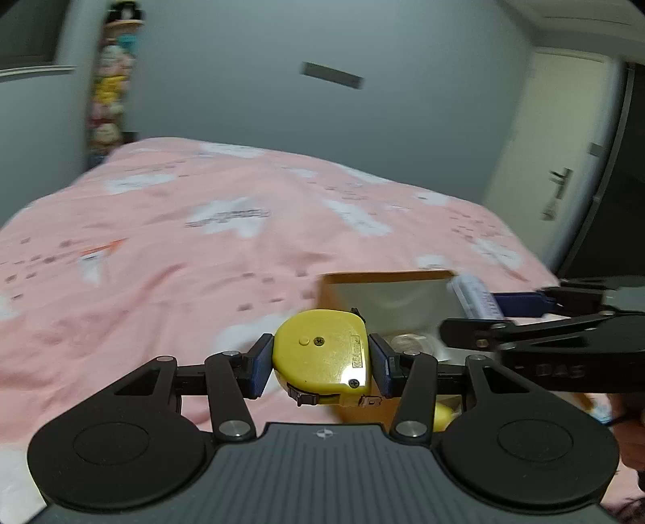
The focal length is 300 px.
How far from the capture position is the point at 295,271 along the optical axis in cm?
55.1

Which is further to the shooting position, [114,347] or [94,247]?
[94,247]

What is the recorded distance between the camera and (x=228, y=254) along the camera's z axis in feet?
1.72

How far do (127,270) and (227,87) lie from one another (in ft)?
6.11

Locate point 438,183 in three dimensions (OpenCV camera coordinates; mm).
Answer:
(998, -758, 2429)

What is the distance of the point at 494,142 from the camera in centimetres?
227.5

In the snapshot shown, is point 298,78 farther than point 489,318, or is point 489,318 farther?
point 298,78

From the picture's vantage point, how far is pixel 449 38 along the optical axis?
1714mm

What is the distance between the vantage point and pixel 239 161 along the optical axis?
2.585 feet

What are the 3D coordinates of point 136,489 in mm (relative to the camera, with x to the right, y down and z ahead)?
(-34, 40, 36)

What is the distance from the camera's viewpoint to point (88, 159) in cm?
154.1

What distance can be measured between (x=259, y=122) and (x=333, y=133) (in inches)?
21.48

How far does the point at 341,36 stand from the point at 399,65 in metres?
0.49

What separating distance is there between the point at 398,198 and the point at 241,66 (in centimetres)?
148.1

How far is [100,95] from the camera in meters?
1.31

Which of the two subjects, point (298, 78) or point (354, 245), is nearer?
point (354, 245)

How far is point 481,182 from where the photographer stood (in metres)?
2.48

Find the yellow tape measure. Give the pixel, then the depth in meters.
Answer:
(323, 355), 0.138 meters
